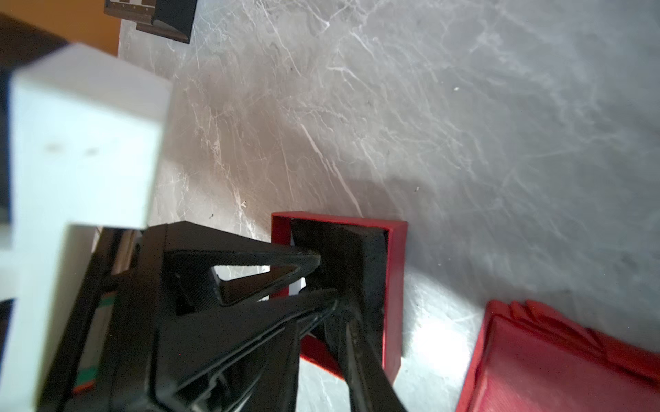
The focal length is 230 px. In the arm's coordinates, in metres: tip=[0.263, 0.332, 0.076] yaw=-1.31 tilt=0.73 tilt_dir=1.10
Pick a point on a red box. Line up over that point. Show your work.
Red box: pixel (315, 354)
Going straight down, the gripper lands at: (354, 307)
Offset right in the image ≈ -0.029 m
Offset up in the image ≈ -0.036 m
Image right, in the arm's axes = (cos(yaw), sin(yaw)) = (cos(-1.31), sin(-1.31)) = (0.258, -0.966)
Image up, in the arm's axes = (-sin(yaw), cos(yaw)) = (0.966, 0.258)
Move = offset right × image right + offset up × image up = -0.029 × (0.258, -0.966) + (-0.036) × (0.966, 0.258) = (-0.042, 0.019) m
Goal = tip + move = (0.263, 0.332) + (-0.042, 0.019) = (0.221, 0.351) m
Length of the move = √((-0.042)² + 0.019²) = 0.046 m
Lined up already (within 0.02 m)? 0.046 ≥ 0.02, so no
